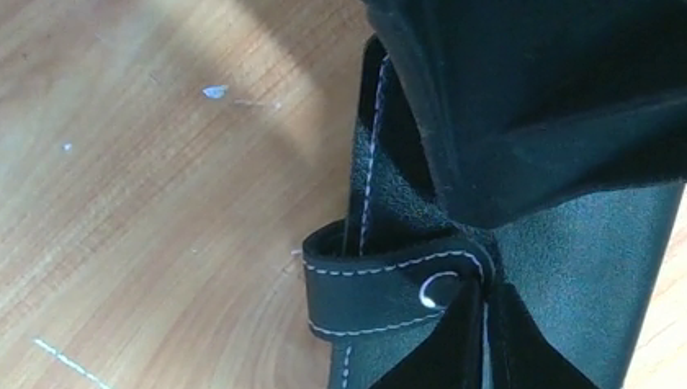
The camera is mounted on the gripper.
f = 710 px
Say the depth of the spot at pixel (116, 84). In centimeters, please.
It's roughly 13.9 cm from the lens.
The spot at pixel (632, 254) or the spot at pixel (678, 380), farther from camera?
The spot at pixel (678, 380) is farther.
Can you tell how far the spot at pixel (543, 125) is from the camera, in centimeters?
The depth is 9.4 cm.
What distance is there between the spot at pixel (116, 84) and the spot at pixel (159, 90), in centimeters?
My estimate is 0.7 cm.
Tell me if the spot at pixel (159, 90) is farther away than the spot at pixel (520, 103).
yes
How far is the spot at pixel (164, 286) from where the picture was taken, in centimeters?
It's about 16.1 cm away.
How distant is the spot at pixel (632, 254) from the spot at pixel (678, 380), in centimeters?
7.7 cm or so.
distance from the spot at pixel (164, 286) to the spot at pixel (543, 125), in centimeters?
Estimated: 9.7 cm.
